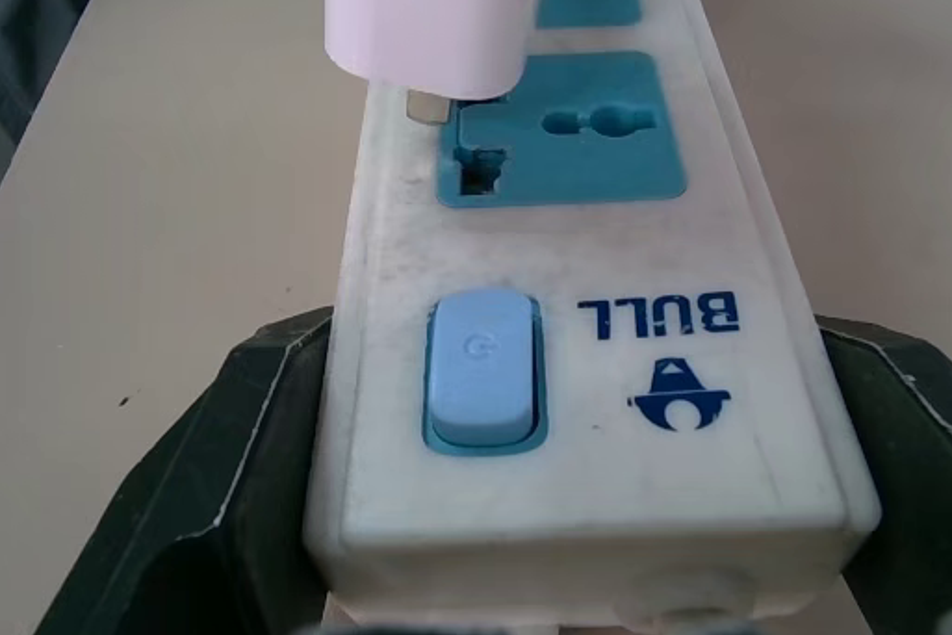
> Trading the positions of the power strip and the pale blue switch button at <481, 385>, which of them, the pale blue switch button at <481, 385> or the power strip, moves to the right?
The pale blue switch button.
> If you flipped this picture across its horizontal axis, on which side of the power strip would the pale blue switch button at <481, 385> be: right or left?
Left.
